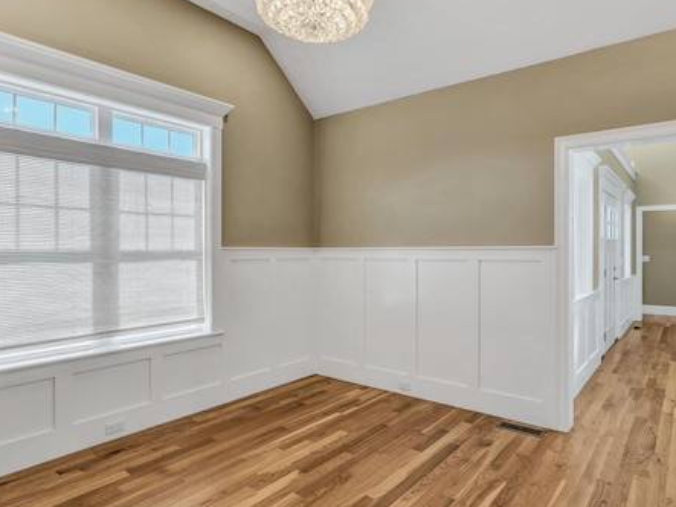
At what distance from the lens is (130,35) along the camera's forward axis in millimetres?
3409

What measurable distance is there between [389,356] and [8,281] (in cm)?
296

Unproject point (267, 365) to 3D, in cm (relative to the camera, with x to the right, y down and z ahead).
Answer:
(-67, 111, 432)

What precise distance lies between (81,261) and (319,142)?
2.60 meters

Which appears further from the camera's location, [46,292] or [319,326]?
[319,326]

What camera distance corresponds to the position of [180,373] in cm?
366

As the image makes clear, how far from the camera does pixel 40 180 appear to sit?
3.03 metres

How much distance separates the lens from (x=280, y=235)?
14.7 feet

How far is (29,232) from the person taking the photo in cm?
299

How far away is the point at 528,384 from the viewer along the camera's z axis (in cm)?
324

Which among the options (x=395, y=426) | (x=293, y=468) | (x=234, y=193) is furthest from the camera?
(x=234, y=193)

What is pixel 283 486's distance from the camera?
2537 millimetres

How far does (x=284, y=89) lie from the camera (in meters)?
4.50

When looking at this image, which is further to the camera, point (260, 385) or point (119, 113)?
point (260, 385)

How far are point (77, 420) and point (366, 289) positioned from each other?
8.32 ft

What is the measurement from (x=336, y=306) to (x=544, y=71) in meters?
2.93

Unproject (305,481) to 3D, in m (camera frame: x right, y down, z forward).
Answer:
(-0.18, 1.36, 2.57)

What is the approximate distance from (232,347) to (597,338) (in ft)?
13.4

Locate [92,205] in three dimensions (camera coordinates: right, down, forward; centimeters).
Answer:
(-171, -33, 326)

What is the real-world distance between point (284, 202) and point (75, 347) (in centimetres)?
219

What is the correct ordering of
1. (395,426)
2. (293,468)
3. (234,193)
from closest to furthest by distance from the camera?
1. (293,468)
2. (395,426)
3. (234,193)

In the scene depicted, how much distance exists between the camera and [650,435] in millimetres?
2913

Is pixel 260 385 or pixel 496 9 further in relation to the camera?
pixel 260 385
